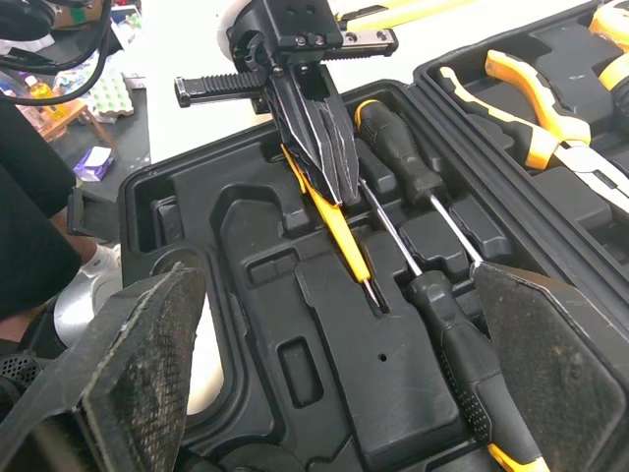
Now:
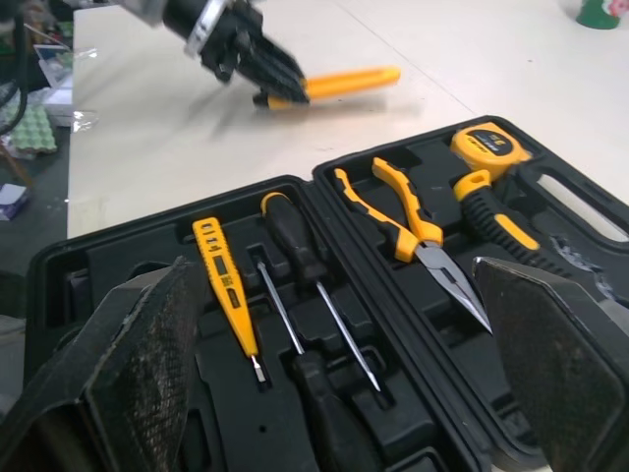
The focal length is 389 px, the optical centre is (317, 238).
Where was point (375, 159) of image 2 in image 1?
[490, 52]
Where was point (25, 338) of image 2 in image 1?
[121, 262]
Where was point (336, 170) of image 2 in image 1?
[442, 69]
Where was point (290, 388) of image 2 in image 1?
[410, 314]
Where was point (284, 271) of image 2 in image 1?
[389, 186]
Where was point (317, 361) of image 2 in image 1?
[441, 282]
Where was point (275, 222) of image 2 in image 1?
[373, 133]
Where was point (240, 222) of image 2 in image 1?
hidden
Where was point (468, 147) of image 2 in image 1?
[618, 24]
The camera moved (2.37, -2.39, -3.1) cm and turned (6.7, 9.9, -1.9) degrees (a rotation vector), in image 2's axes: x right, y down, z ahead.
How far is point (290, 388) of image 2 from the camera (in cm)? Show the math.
Match in image 1: (410, 314)
Lens distortion: small
With the camera's turn undone = (410, 314) rotated by (-6.7, -9.9, 1.9) degrees = (339, 362)
Shift in x = 339 - 290 = 49 px
Pixels from centre = 339 - 317 = 22 px
Depth = (focal length * move right - pixels from centre * move ahead) / shift = (389 * 2.37 - 22 * (-3.1)) / 49 = (921.93 - (-68.2)) / 49 = 990.13 / 49 = 20.2 cm
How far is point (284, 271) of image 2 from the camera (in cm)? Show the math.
Match in image 1: (389, 186)
Lens distortion: small
With the camera's turn undone = (389, 186) rotated by (-6.7, -9.9, 1.9) degrees = (321, 234)
Shift in x = 321 - 284 = 37 px
Pixels from centre = 321 - 317 = 4 px
Depth = (focal length * move right - pixels from centre * move ahead) / shift = (389 * 2.37 - 4 * (-3.1)) / 37 = (921.93 - (-12.4)) / 37 = 934.33 / 37 = 25.3 cm
